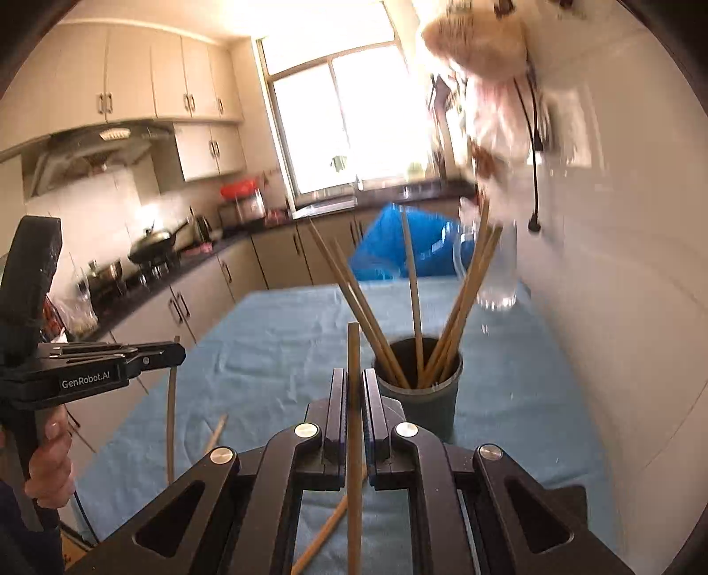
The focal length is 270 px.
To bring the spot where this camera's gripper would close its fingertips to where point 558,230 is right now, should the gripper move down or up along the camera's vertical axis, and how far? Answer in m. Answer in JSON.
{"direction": "up", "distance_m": 0.205}

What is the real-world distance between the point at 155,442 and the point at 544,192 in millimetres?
914

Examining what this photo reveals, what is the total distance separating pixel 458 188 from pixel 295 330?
4.606 feet

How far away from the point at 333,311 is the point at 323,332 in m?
0.075

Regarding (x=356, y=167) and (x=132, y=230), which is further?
(x=356, y=167)

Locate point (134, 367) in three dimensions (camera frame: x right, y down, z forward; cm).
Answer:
(-13.8, 3.9, 13.2)

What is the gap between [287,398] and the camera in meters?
0.362

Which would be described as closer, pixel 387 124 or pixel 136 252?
pixel 136 252

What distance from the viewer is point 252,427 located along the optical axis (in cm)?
32.0

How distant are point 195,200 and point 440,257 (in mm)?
2016

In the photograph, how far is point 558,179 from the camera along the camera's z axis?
1.288 feet

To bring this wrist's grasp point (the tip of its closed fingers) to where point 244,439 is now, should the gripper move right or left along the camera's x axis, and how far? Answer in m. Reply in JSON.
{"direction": "left", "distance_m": 0.135}

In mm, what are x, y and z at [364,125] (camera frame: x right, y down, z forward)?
(121, -1390, 1744)

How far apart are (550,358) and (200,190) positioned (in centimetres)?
239.6

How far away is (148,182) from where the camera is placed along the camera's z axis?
4.453 ft

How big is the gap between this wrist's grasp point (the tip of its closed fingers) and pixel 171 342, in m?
0.150

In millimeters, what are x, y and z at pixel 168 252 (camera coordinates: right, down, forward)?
(-1013, -309, 1266)

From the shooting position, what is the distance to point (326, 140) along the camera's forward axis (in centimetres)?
187.9

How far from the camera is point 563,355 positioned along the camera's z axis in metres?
0.298

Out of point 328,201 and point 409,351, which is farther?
point 328,201

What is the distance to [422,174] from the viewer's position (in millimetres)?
1800

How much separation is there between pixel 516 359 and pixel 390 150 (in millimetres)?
1945

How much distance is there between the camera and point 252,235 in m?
1.707

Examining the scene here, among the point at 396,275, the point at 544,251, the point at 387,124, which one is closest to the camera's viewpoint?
the point at 544,251

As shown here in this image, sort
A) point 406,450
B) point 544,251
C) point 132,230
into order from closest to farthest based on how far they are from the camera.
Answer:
point 406,450, point 544,251, point 132,230

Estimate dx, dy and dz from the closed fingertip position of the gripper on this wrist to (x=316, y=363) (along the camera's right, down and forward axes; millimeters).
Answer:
(-52, 52, 292)

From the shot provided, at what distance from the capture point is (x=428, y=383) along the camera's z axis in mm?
244
